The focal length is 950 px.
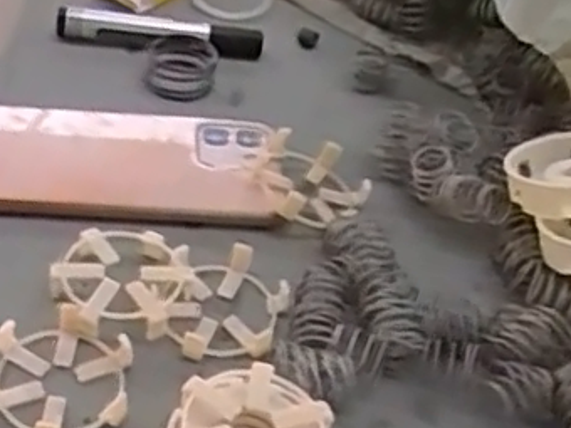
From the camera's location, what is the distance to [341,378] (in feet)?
1.349

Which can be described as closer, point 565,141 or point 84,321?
point 84,321

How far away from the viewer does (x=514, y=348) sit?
1.444 ft

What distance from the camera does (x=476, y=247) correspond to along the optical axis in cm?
50.5

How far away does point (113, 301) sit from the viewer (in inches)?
16.49

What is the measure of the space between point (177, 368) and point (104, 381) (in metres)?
0.033

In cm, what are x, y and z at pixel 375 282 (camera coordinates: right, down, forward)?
(4.1, 3.2, 44.8)

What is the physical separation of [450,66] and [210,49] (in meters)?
0.156

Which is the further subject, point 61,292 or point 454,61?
point 454,61

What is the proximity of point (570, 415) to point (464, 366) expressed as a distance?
0.048 metres

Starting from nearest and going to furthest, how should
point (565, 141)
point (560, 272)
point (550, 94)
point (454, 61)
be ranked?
point (560, 272), point (565, 141), point (550, 94), point (454, 61)

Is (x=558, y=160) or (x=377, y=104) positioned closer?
(x=558, y=160)

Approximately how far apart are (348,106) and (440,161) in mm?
98

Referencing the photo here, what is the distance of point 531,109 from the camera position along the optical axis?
574mm

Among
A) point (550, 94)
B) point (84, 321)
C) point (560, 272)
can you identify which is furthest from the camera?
point (550, 94)

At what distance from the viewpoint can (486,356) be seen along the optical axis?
0.448m

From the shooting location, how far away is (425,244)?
514 millimetres

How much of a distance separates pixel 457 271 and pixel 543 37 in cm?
13.9

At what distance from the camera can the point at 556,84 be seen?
55.7 centimetres

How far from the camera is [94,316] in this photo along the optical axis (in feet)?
1.358

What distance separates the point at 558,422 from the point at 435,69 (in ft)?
0.888

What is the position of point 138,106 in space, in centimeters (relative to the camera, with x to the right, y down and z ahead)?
(-8.7, -6.4, 55.7)

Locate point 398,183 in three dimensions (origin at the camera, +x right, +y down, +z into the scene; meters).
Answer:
(0.062, -0.017, 0.530)
